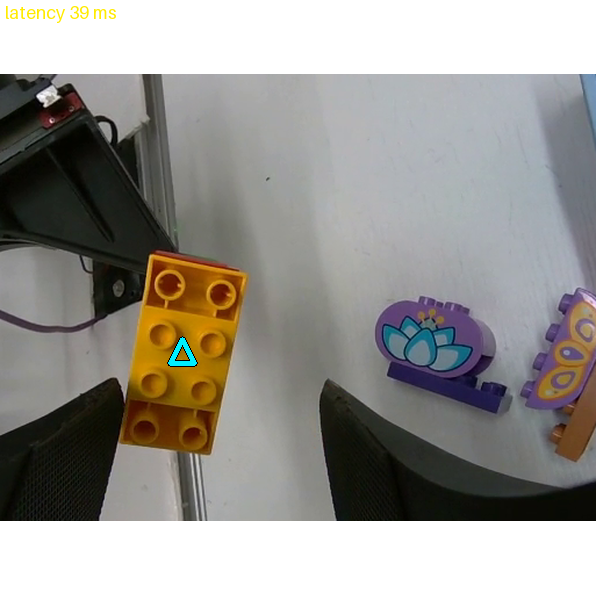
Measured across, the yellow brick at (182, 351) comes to 1.2 inches.
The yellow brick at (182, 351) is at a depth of 5.7 inches.
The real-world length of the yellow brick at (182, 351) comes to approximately 2.5 inches.
